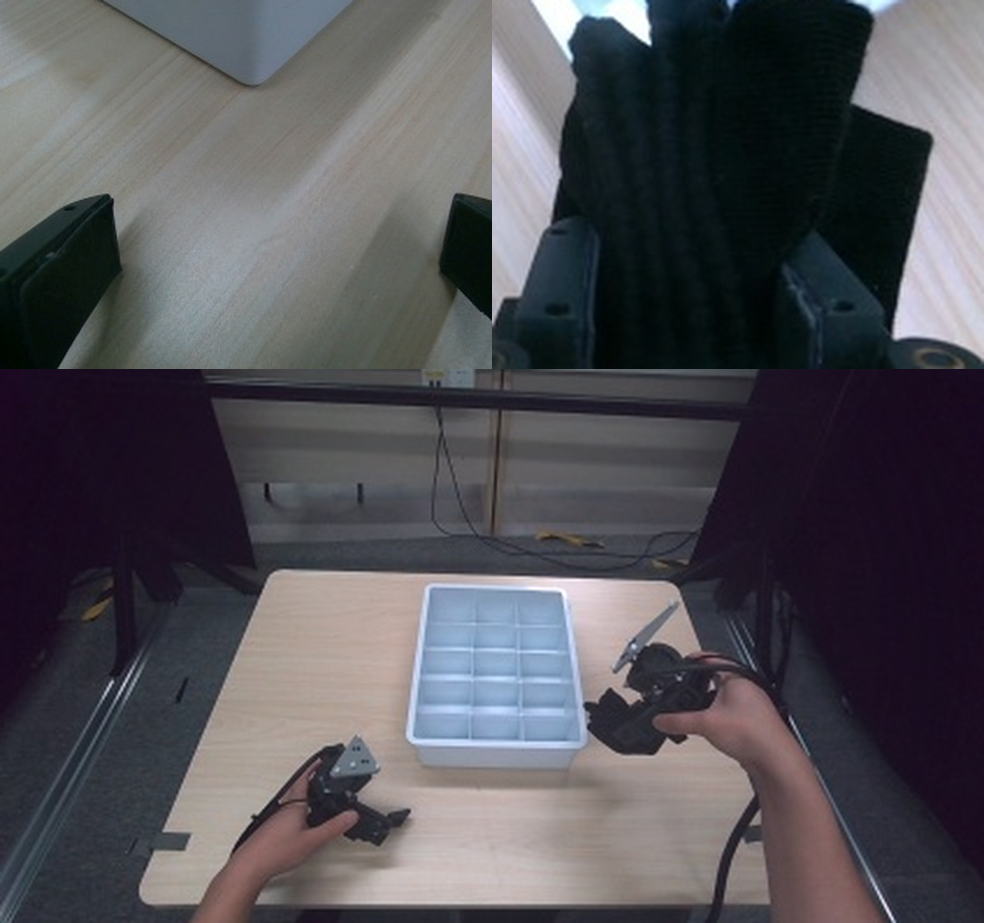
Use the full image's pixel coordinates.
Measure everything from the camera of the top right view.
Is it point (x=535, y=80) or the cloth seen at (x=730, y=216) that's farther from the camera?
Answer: point (x=535, y=80)
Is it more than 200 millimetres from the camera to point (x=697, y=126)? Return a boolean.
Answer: false
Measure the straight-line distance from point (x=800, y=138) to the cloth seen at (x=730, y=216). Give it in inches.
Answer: 0.6
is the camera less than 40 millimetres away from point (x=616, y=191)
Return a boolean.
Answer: false
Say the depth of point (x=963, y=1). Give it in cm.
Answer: 28.7
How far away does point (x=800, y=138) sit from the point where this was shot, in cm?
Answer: 9.0
